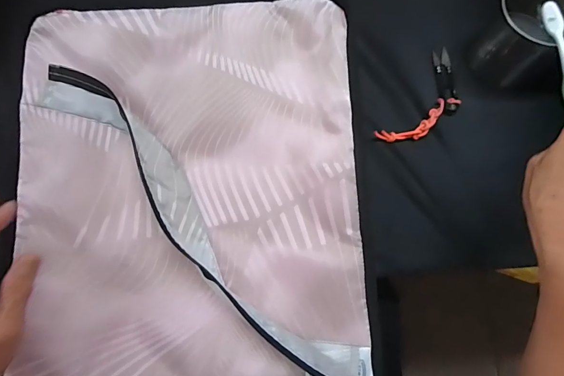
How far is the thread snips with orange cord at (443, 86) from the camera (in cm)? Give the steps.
Edge pixels: (446, 50), (379, 141)
True size ≈ 14.4 cm
Size in pixels = √((446 - 379)² + (141 - 50)²) = 113 px
Focal length ≈ 360 px
Depth = focal length × true size / size in pixels = 360 × 14.4 / 113 = 45.9 cm
